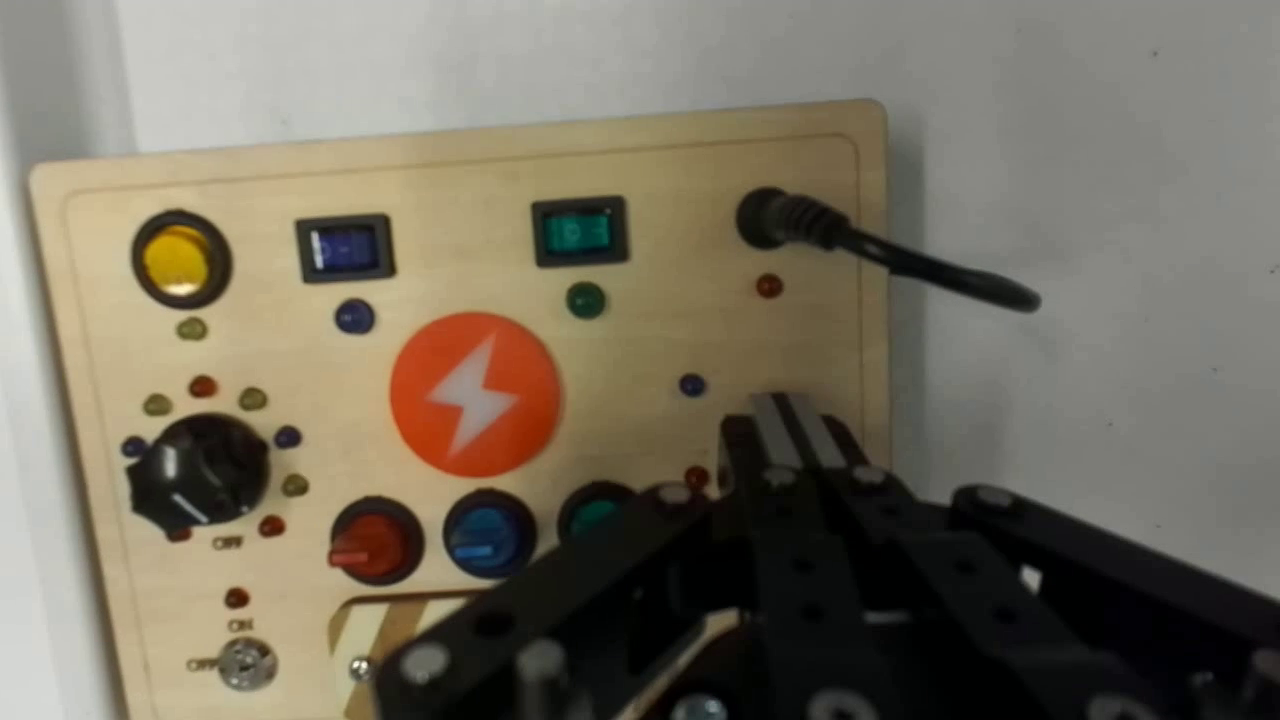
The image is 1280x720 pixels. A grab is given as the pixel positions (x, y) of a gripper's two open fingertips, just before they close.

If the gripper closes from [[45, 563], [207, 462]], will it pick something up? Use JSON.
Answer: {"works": false, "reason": "finger_hits_object"}

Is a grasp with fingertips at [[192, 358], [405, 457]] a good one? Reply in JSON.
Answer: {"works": false, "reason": "misses"}

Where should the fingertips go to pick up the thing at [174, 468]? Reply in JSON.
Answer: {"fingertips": [[179, 560], [245, 370]]}

